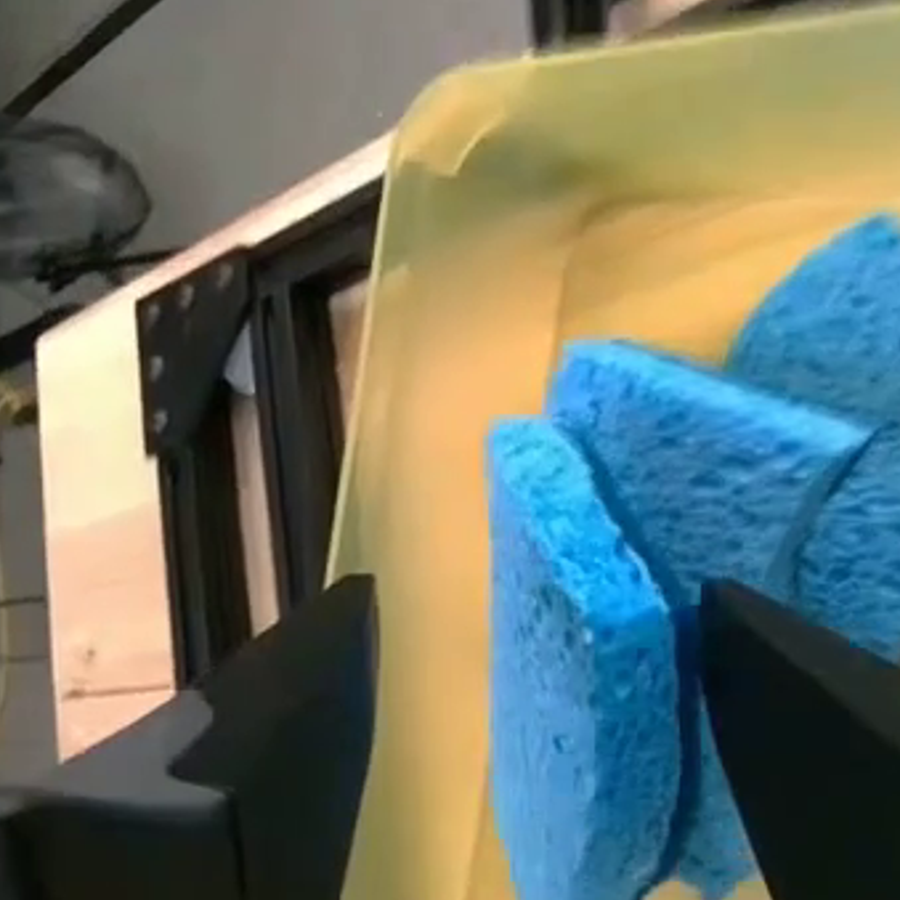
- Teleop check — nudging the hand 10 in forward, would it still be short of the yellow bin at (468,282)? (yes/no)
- no
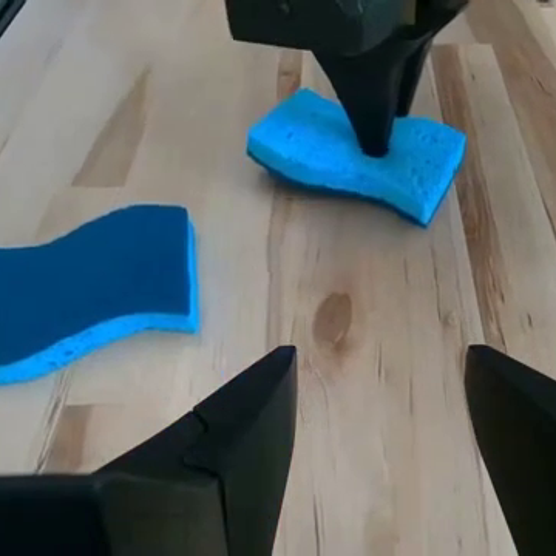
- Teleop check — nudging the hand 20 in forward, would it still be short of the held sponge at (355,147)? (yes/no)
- no
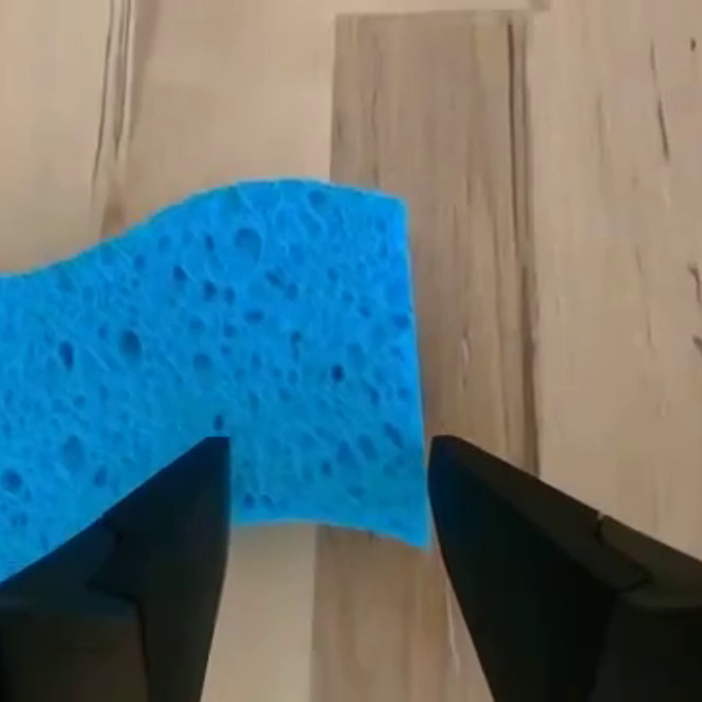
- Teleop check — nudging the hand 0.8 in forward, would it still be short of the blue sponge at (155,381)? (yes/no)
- no
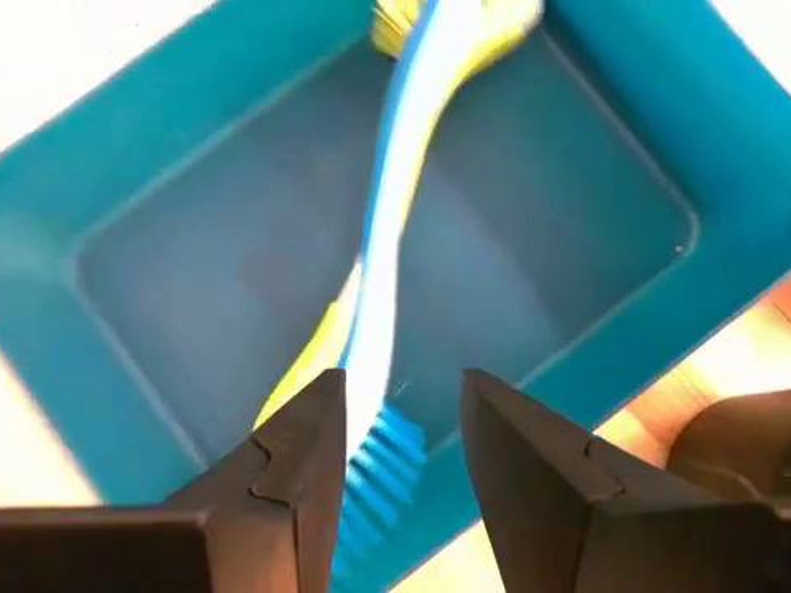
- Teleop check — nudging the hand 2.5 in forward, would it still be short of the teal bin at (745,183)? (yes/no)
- yes
